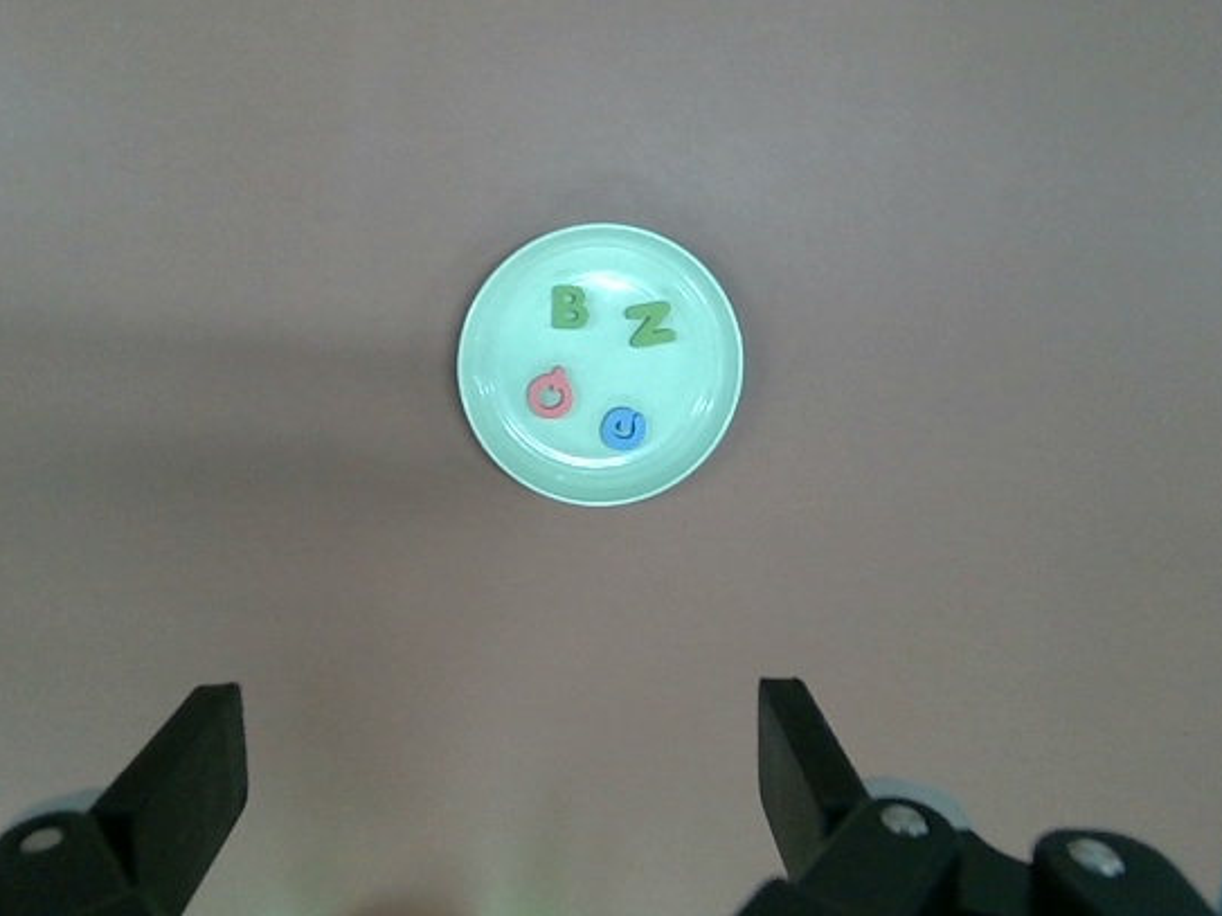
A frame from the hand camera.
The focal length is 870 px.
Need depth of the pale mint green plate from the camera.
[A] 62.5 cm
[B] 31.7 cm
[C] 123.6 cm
[A]
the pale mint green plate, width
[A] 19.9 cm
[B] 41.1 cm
[A]
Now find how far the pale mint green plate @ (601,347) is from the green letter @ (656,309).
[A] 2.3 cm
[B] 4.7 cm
[B]
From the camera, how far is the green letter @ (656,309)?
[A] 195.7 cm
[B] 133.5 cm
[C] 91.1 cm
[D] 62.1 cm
[D]
